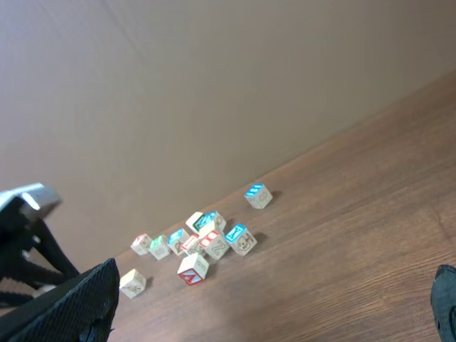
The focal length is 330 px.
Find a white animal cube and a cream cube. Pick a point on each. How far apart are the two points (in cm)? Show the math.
White animal cube: at (240, 237), depth: about 45.9 cm
Cream cube: at (132, 281), depth: about 54.1 cm
Offset across the image: about 21.1 cm
Depth offset = 54.1 - 45.9 = 8.2 cm
Distance = sqrt(offset across the image^2 + depth offset^2) = sqrt(21.1^2 + 8.2^2) = 22.6 cm
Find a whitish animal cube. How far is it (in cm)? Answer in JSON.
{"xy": [257, 196], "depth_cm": 54.5}
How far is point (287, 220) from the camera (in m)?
0.48
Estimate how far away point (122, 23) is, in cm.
54.3
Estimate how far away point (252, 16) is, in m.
0.53
